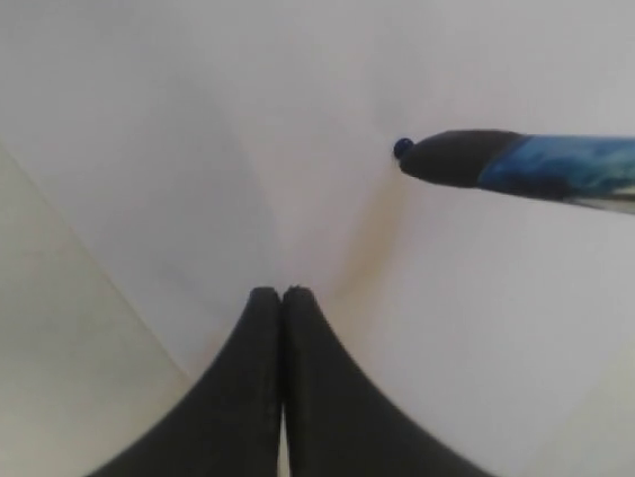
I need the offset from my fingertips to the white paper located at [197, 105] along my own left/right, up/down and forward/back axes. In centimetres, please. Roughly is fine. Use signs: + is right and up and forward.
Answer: (-2, 4, 2)
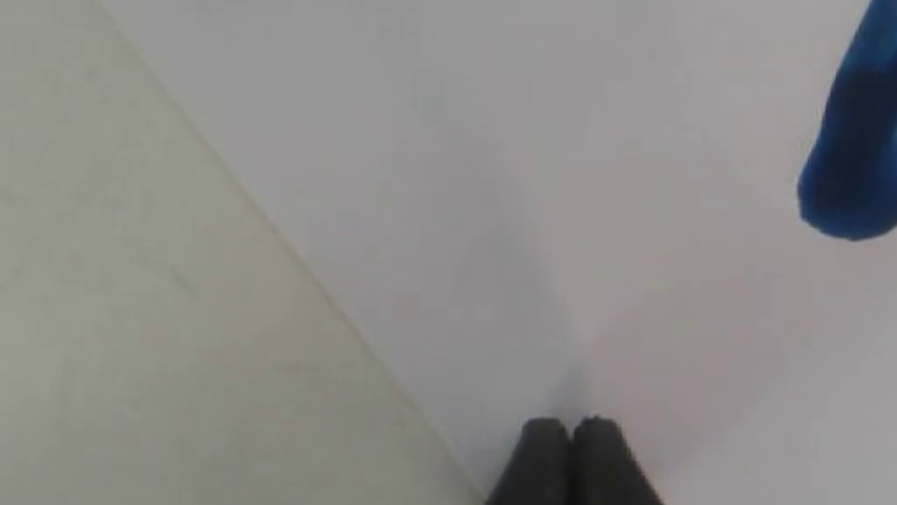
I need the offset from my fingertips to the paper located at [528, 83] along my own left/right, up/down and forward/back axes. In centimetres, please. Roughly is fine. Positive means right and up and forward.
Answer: (-1, 5, 2)
